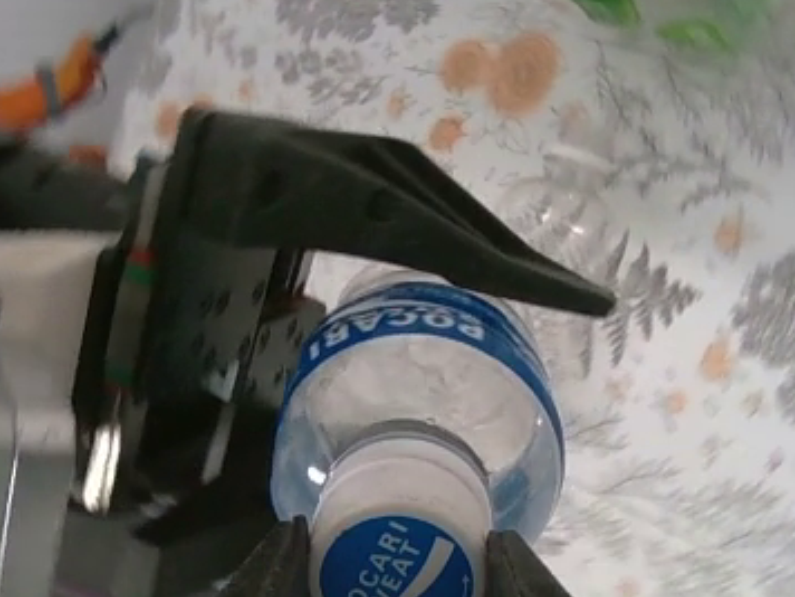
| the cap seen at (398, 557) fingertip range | 2.5 centimetres |
